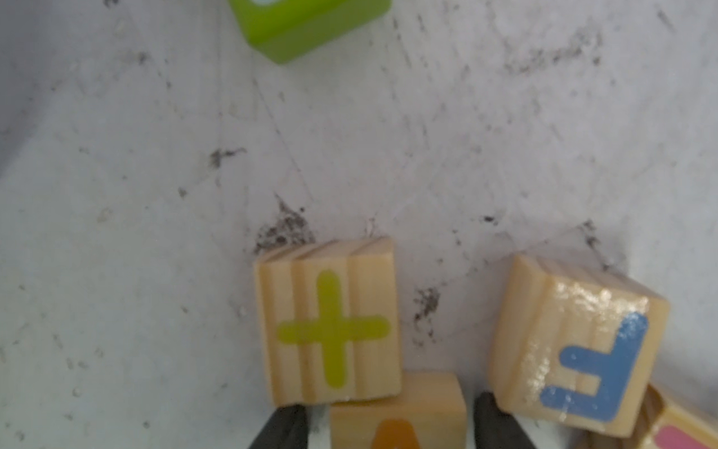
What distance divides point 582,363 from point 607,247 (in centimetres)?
2.7

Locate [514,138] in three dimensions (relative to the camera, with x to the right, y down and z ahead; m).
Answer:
(0.037, -0.019, 0.085)

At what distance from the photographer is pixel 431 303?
3.72 inches

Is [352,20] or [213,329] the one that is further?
[213,329]

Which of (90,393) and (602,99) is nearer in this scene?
(602,99)

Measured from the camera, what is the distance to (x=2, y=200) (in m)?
0.098

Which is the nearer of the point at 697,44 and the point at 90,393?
the point at 697,44

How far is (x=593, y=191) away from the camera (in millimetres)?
86

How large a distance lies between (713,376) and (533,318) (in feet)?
0.189

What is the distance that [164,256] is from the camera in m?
0.098

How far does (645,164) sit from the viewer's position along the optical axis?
84mm

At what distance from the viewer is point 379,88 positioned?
8.6 cm

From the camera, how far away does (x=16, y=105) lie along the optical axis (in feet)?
0.307

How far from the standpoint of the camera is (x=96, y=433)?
0.109m

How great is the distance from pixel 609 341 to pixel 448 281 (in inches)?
1.40

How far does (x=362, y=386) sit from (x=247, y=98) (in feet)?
0.216

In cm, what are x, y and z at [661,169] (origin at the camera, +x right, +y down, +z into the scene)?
(7.2, -1.2, 8.4)

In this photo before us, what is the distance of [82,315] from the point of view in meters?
0.103

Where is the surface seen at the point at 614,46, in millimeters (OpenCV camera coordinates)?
(58, -38, 80)

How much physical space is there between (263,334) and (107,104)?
0.204 feet

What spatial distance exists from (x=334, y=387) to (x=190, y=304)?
0.042 meters
